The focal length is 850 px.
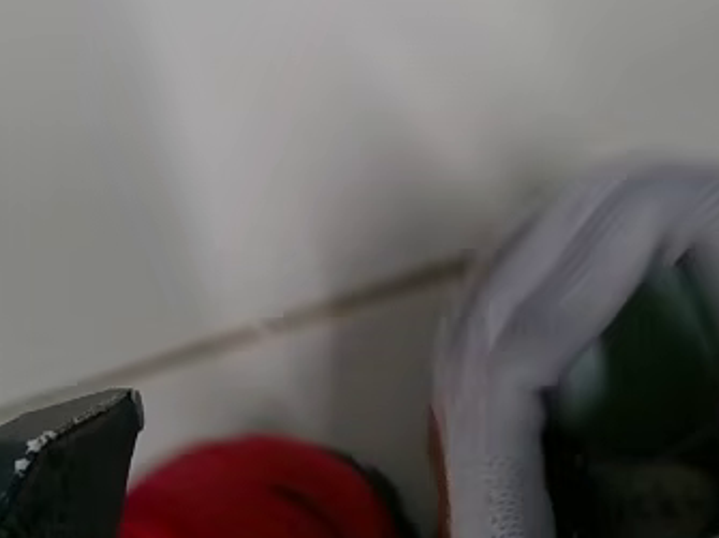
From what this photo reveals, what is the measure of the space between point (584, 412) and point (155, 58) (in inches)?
4.58

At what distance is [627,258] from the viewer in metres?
0.11

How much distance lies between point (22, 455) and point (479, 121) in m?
0.11

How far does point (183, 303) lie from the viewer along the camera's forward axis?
173 mm

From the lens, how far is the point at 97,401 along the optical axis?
91 mm

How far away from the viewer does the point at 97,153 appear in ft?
0.60

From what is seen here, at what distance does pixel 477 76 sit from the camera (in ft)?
0.53

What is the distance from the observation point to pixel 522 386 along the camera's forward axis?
4.49 inches

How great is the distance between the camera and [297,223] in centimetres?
16.8

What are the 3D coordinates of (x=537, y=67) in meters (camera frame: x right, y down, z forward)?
(0.033, -0.037, 0.159)

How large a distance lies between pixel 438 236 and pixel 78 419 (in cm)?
9.1

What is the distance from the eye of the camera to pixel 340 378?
161mm

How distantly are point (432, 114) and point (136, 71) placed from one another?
0.07 m

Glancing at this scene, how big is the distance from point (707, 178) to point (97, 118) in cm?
12.5

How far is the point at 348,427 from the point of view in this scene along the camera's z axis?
15.8 centimetres

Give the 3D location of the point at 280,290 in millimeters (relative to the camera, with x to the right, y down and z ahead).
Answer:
(-15, 4, 167)

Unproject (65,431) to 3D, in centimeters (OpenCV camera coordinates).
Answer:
(-2.7, 1.5, 7.7)

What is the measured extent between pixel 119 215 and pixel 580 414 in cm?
10.6
